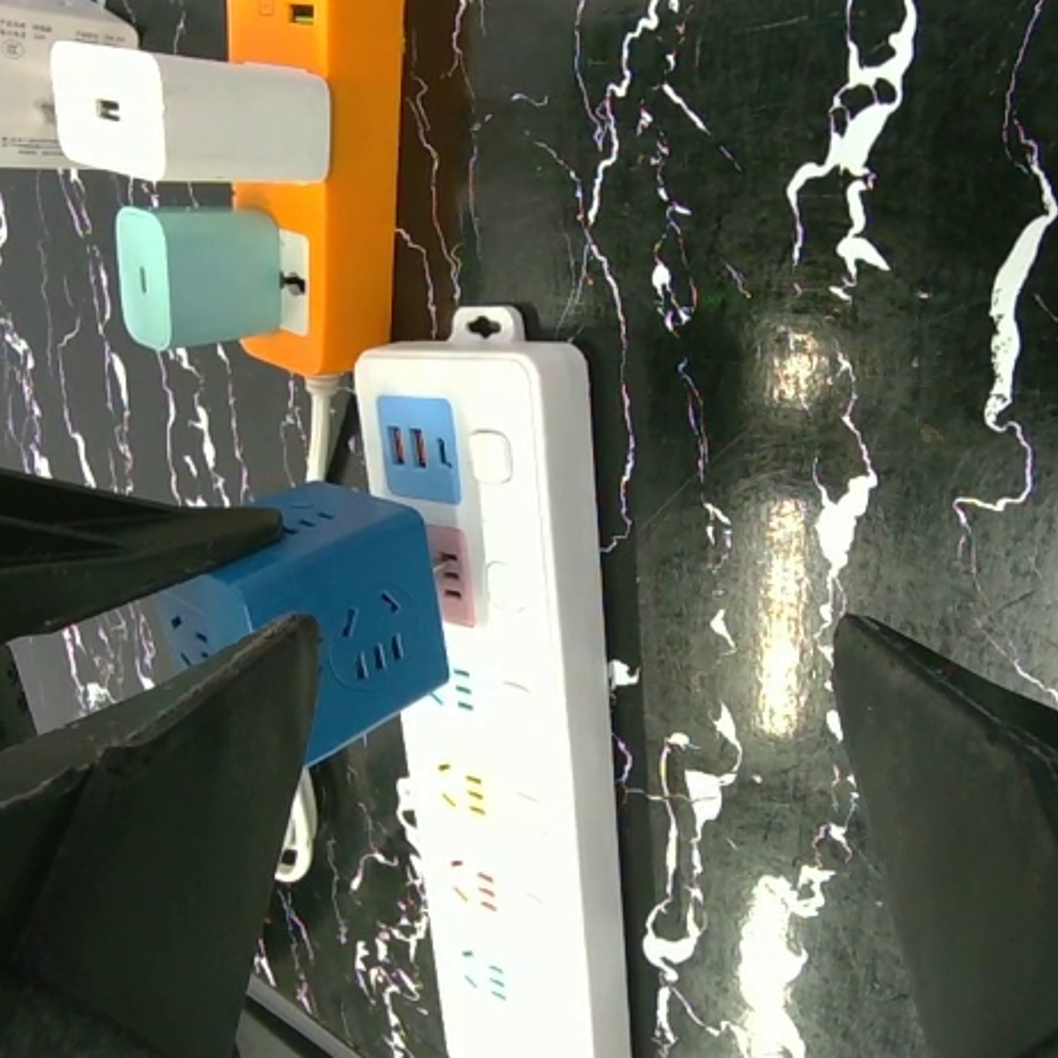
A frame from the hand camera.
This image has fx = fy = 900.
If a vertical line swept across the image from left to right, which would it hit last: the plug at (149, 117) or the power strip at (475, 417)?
The power strip
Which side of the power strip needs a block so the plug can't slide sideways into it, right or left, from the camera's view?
Left
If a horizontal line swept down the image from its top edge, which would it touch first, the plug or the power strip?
The plug
